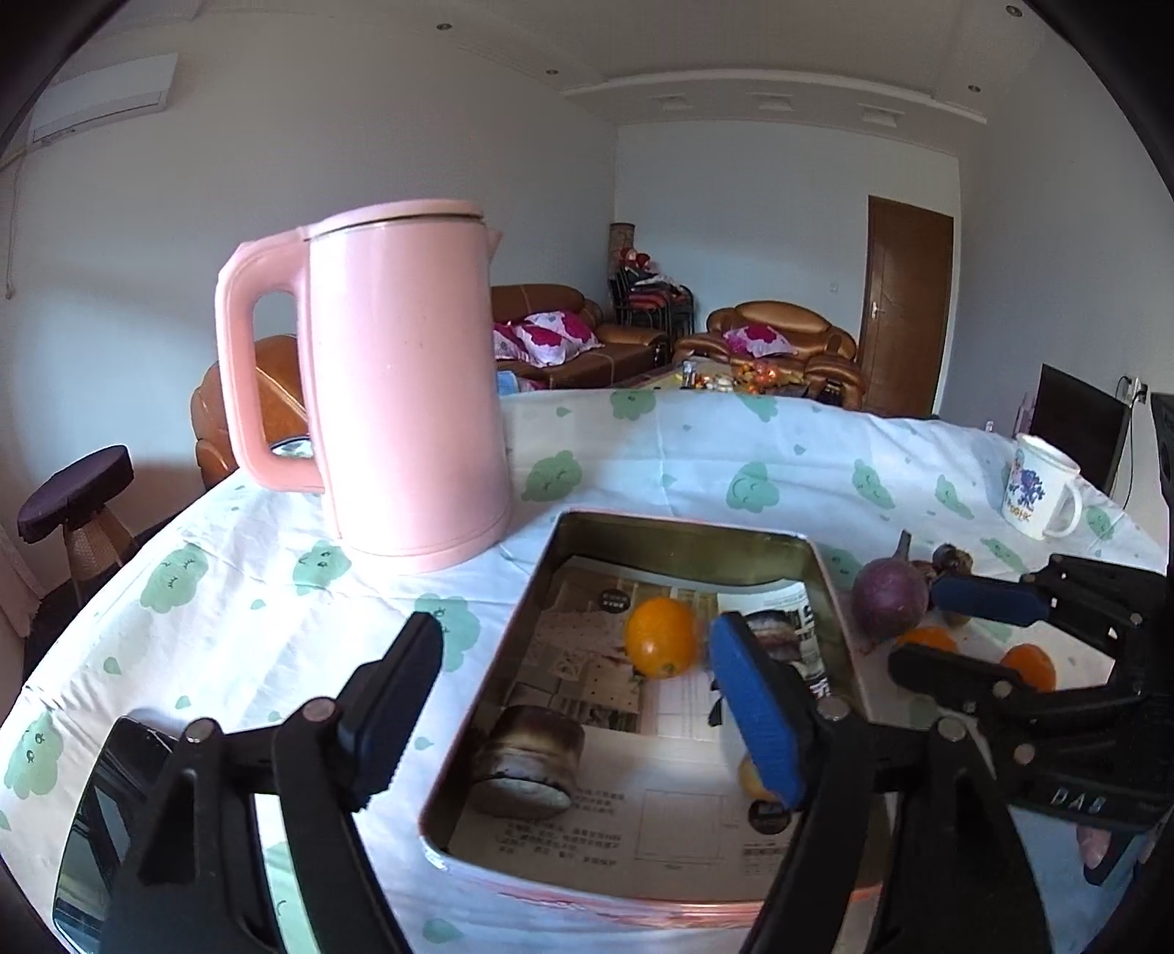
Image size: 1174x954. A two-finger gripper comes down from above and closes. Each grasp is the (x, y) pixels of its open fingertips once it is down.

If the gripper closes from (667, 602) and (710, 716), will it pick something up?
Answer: Yes

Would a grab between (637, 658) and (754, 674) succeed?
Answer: No

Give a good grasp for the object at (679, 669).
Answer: [[600, 646], [716, 666]]

